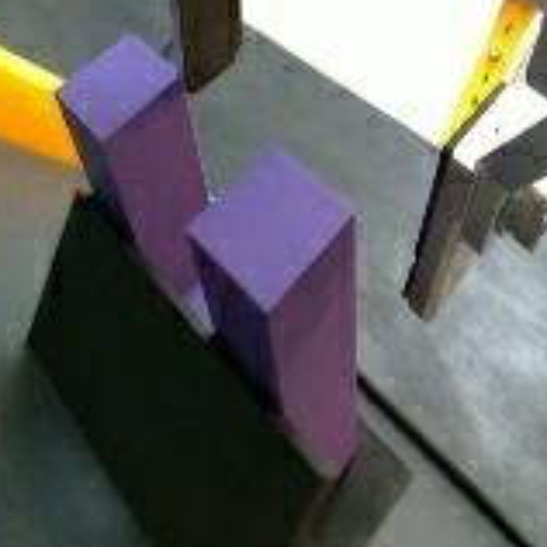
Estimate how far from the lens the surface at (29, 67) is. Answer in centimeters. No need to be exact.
That's 38 cm.
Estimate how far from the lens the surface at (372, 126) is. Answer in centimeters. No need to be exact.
That's 51 cm.
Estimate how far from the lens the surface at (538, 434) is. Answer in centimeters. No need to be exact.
That's 35 cm.
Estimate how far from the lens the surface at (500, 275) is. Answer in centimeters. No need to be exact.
That's 41 cm.
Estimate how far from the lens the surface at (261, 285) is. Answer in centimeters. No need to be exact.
That's 12 cm.
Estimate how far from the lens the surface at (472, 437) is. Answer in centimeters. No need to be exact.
That's 35 cm.
